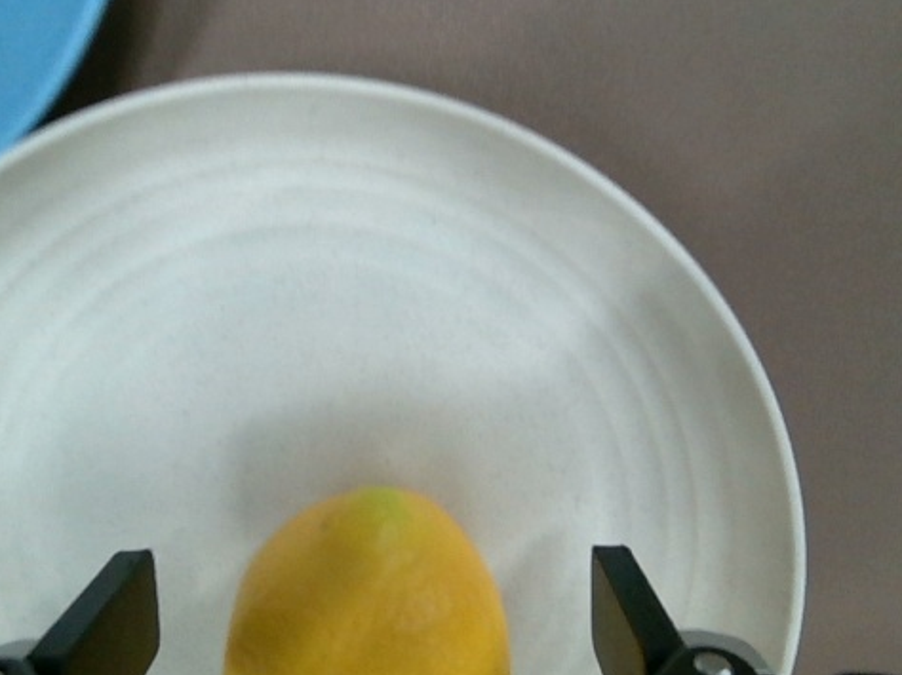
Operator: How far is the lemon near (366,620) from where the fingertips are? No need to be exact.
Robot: roughly 2 centimeters
